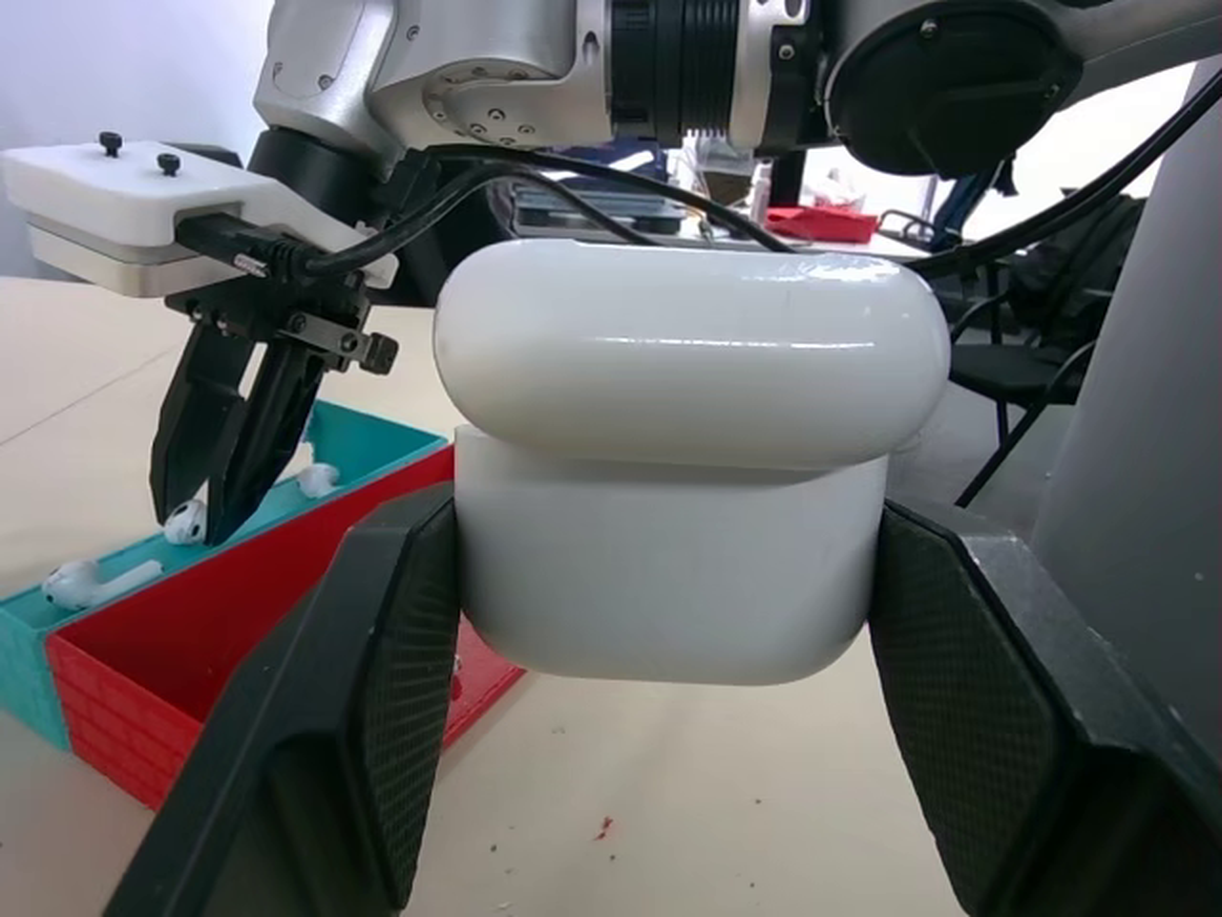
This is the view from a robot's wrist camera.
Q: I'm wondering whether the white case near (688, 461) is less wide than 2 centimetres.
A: no
